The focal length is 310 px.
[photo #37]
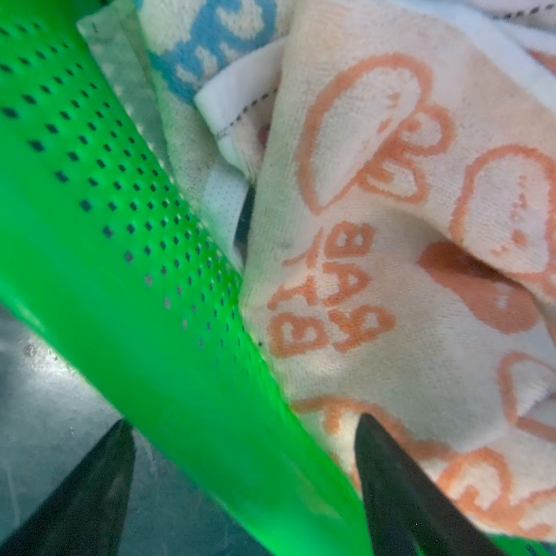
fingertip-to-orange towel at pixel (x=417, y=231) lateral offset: right 7 cm
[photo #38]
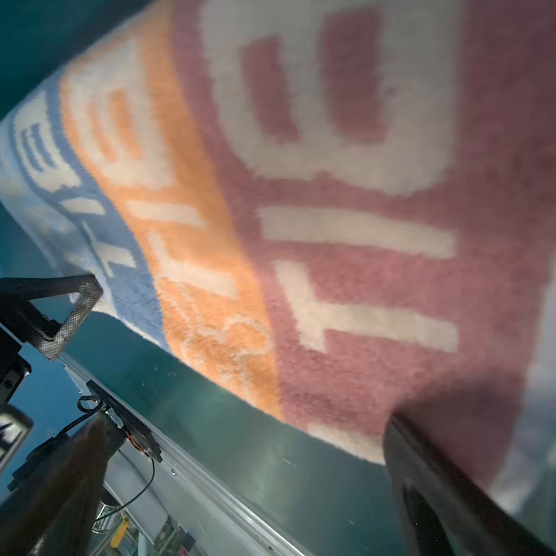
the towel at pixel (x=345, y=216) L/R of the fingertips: right
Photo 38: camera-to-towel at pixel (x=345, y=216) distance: 7 cm
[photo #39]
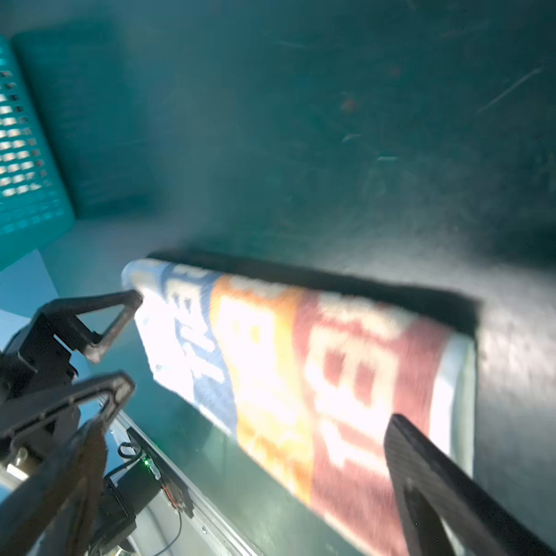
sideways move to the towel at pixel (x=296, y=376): right 3 cm
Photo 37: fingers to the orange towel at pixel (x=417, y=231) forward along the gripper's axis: 5 cm
